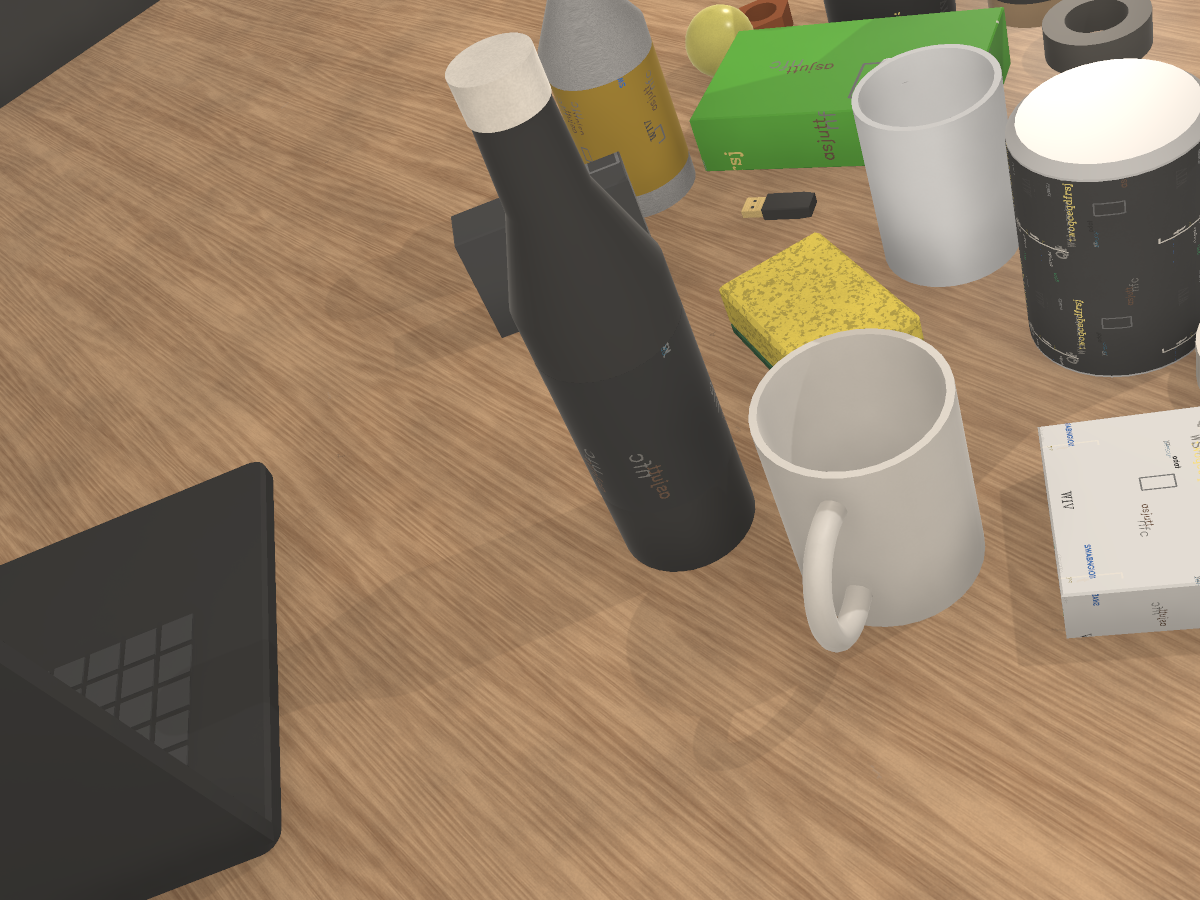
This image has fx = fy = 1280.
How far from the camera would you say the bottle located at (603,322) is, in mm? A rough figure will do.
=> Looks like 446 mm.
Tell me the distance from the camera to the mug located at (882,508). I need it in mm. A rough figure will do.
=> Looks like 441 mm.
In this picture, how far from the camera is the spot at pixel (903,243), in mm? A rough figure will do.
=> 600 mm from the camera.
